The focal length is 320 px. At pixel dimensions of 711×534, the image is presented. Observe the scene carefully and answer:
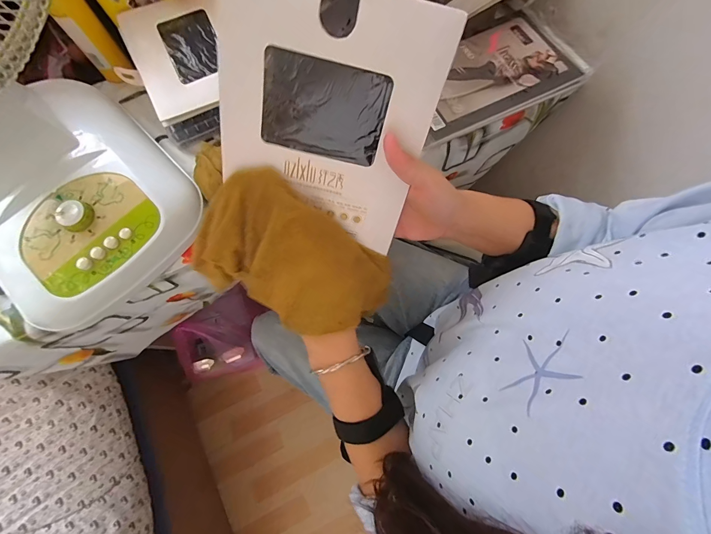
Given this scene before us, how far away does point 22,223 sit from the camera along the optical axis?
1.265 feet

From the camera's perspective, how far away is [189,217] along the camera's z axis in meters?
0.409

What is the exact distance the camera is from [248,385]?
110.9cm

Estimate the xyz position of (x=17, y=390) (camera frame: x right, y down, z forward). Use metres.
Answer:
(-0.617, 0.225, 0.587)

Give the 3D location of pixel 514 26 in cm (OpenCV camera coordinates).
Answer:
(23.5, -35.5, 47.5)

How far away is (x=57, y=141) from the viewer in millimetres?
393

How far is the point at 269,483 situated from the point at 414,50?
1.218 meters

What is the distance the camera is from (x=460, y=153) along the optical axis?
0.504 meters

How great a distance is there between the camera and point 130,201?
0.396m

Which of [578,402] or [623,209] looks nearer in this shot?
[578,402]

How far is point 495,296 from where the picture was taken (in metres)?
0.300

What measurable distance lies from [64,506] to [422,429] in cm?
70.7

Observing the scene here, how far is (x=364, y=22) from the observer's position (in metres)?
0.211

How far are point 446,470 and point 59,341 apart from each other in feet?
1.728

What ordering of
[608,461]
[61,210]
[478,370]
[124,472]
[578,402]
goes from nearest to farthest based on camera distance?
[608,461] → [578,402] → [478,370] → [61,210] → [124,472]

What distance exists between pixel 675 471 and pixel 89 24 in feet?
2.342

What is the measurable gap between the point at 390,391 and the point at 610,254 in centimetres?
23.9

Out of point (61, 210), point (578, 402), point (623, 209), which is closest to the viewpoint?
point (578, 402)

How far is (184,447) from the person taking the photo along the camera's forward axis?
1.027m

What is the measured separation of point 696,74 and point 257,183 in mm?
583

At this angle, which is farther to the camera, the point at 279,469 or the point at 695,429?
the point at 279,469

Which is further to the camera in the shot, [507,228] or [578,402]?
[507,228]

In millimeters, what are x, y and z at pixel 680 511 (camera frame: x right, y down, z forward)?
(128, 96, 127)
